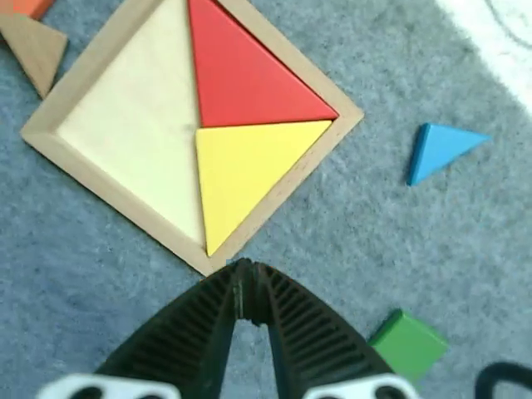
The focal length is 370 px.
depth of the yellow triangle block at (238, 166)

18.6 centimetres

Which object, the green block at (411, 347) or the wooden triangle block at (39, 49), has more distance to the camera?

the green block

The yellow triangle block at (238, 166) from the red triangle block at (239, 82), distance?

4.0 centimetres

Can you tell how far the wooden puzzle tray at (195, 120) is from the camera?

18.7 centimetres

